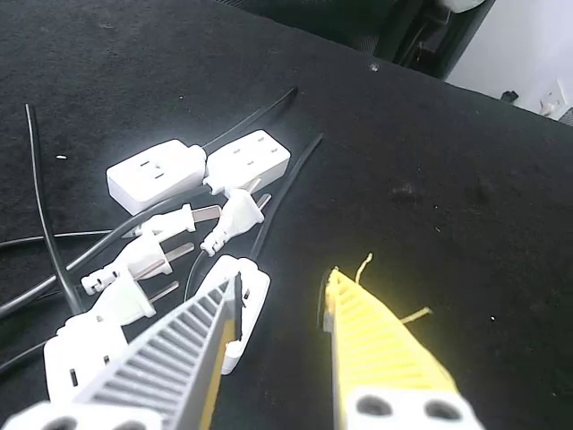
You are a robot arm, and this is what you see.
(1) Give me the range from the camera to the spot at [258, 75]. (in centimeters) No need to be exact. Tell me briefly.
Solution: The spot at [258, 75] has a depth from the camera of 33 centimeters.
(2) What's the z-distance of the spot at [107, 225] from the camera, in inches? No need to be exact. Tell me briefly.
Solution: Relative to the camera, the spot at [107, 225] sits at a depth of 9 inches.
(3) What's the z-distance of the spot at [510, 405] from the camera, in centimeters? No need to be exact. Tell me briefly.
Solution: Measured from the camera, the spot at [510, 405] is 21 centimeters away.
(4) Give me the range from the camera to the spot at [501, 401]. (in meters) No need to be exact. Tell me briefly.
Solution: The camera is separated from the spot at [501, 401] by 0.21 meters.
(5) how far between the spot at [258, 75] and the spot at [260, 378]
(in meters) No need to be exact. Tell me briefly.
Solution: The distance of the spot at [258, 75] from the spot at [260, 378] is about 0.24 meters.
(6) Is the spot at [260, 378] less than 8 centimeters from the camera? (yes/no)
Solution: no
